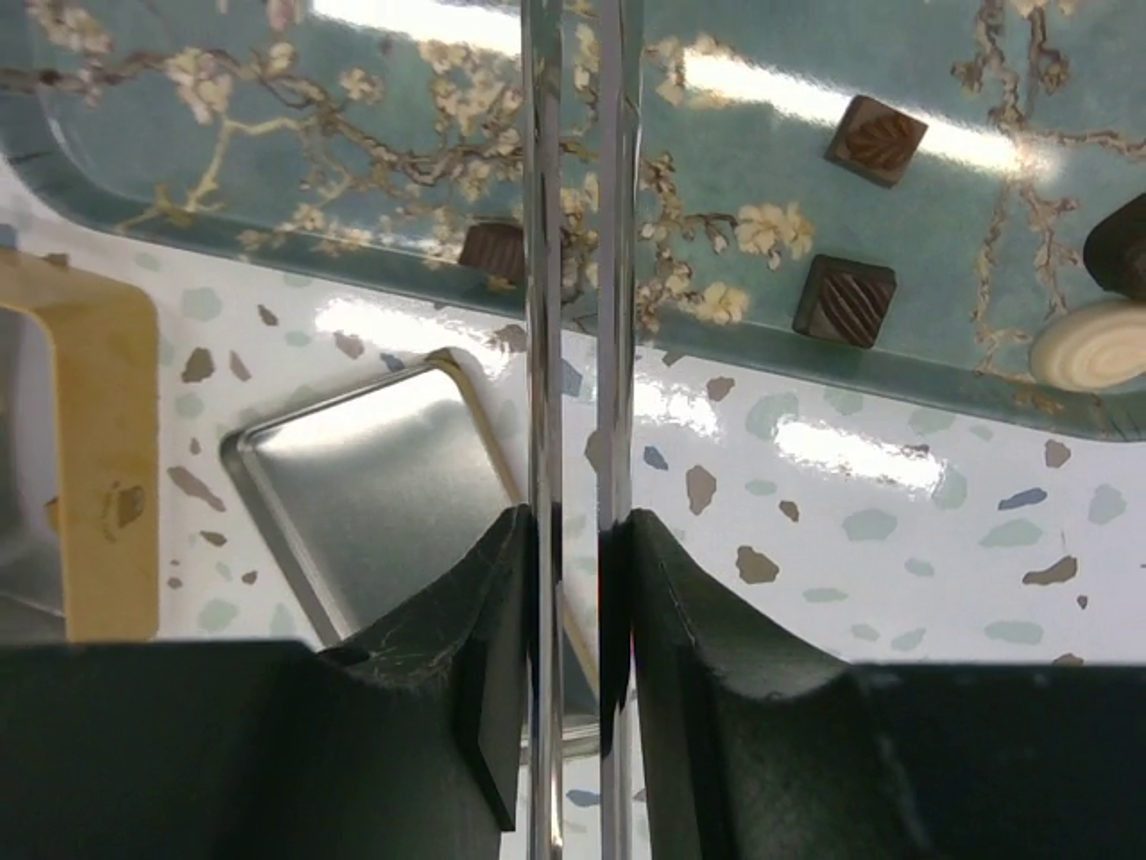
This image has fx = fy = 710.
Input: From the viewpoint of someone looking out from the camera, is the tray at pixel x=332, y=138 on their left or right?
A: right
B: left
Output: B
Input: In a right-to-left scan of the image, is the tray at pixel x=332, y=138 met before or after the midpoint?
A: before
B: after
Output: B
